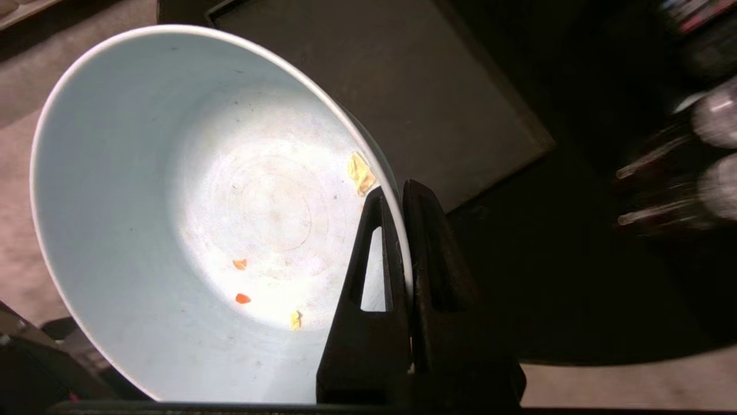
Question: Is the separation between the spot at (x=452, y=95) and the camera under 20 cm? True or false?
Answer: false

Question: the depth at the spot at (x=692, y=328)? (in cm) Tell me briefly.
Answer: Estimated at 33.8 cm.

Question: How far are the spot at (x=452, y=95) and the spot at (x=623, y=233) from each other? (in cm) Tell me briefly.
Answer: roughly 22.5 cm

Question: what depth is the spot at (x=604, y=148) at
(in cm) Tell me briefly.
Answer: Looks like 38.5 cm.

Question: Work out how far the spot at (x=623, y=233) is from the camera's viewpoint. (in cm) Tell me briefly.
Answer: Close to 36.5 cm.

